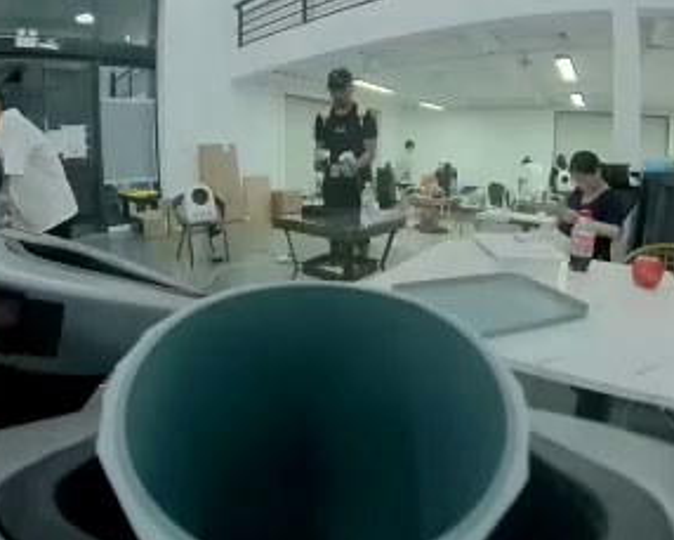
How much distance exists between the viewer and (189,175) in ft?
17.292

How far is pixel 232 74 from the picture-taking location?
5.343m

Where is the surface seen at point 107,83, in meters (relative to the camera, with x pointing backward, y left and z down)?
(-4.205, 3.366, -2.696)

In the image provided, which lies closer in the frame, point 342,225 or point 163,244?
point 342,225

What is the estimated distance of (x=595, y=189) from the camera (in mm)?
1827

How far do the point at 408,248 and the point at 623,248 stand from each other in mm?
2701

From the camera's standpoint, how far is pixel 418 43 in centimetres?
368.6

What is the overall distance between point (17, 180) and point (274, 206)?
208.94 inches

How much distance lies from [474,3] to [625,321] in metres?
3.475

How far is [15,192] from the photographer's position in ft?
4.268

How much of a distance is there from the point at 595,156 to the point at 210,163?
5.091 meters

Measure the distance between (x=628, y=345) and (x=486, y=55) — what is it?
470.9cm

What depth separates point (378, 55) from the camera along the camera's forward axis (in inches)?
171.88

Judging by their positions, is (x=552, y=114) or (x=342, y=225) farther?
(x=552, y=114)

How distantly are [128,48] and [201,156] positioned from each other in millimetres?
2047

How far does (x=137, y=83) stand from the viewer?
455.1cm

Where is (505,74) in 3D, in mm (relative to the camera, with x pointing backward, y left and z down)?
(-4576, -2539, -2849)

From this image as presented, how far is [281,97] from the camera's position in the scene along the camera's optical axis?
6215 millimetres

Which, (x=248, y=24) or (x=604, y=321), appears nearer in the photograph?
(x=604, y=321)

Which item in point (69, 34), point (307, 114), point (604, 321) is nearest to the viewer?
point (604, 321)

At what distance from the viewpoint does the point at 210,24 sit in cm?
479.0

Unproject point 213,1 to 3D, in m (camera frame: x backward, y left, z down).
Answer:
(-4.675, 1.993, -4.373)

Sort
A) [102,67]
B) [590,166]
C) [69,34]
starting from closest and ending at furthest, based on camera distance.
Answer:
[590,166], [69,34], [102,67]
